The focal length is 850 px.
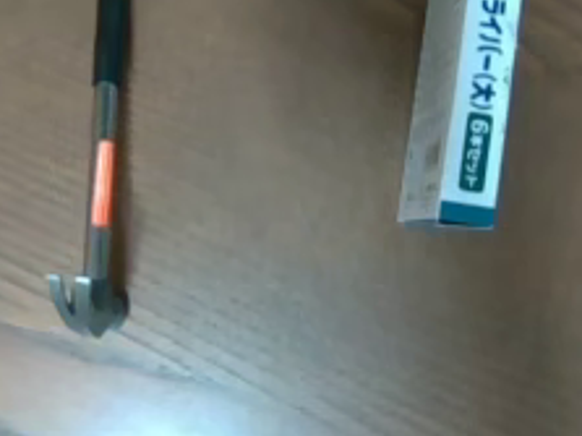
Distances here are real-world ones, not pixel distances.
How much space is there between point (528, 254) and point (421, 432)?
9.1 cm

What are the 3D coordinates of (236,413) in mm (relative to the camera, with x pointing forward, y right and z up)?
(371, -23, -84)

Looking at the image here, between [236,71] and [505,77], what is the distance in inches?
5.01

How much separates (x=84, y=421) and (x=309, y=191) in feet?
0.453

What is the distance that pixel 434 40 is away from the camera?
1.133 ft

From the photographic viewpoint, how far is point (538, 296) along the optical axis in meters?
0.374

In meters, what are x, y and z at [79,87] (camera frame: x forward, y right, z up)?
(0.374, -0.093, 0.058)

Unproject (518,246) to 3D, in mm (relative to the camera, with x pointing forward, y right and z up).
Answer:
(375, 101, -12)

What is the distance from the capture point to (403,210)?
1.197 feet

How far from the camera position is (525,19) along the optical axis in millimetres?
378

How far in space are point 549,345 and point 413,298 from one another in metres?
0.063

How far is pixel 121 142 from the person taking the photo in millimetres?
374

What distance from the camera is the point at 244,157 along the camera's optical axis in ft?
1.229

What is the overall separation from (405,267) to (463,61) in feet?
0.355

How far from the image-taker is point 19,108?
37.4 cm

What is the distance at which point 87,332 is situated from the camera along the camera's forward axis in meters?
0.341

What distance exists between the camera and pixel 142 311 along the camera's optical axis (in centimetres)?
37.2

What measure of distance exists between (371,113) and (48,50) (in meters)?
0.146
